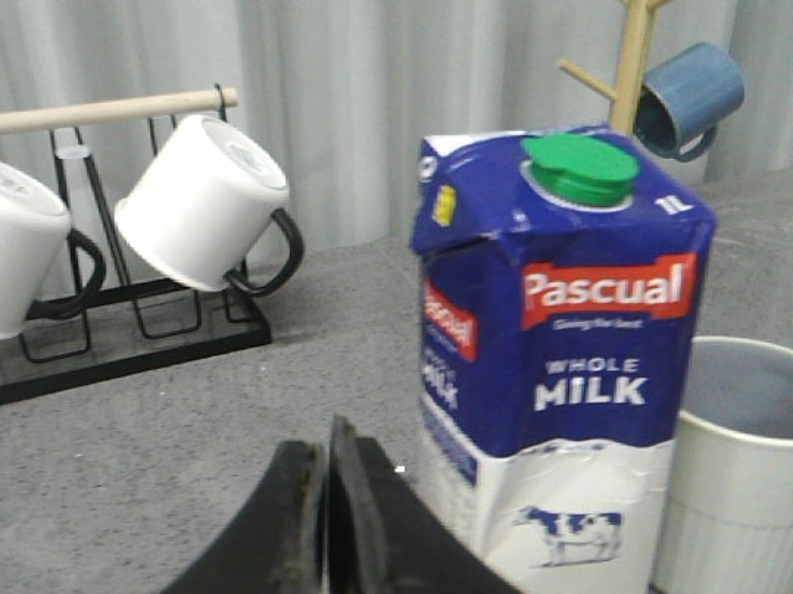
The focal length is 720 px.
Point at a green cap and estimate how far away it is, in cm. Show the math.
Location: (578, 168)
Edges: (523, 146), (630, 187)
Size in pixels = √((630 - 523)² + (187 - 146)²) = 115 px
Physical size ≈ 3.4 cm
Depth = focal length × physical size / size in pixels = 720 × 3.4 / 115 = 21.3 cm
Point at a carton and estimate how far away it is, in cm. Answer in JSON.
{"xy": [565, 256], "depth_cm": 21.0}
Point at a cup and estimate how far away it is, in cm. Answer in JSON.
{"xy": [726, 544], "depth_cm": 29.4}
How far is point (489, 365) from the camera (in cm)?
22.7
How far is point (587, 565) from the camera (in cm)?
27.0
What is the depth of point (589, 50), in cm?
71.9
